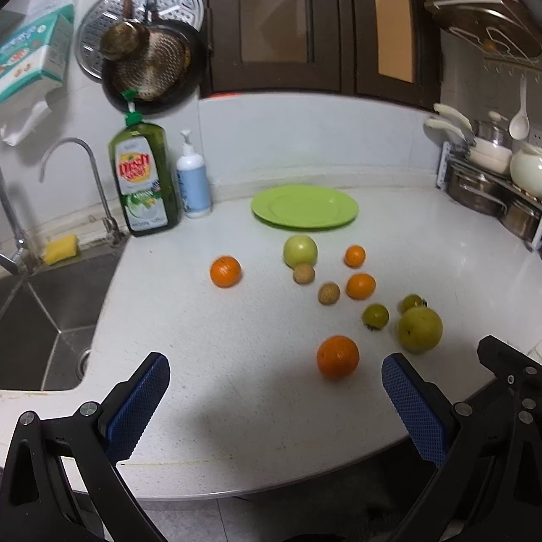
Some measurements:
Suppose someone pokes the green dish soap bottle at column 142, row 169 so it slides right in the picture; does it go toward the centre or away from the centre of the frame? toward the centre
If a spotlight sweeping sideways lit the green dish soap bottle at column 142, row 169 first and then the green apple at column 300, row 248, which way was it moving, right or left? right
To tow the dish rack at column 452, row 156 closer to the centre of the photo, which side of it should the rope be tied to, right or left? left
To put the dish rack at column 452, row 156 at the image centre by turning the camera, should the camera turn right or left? right
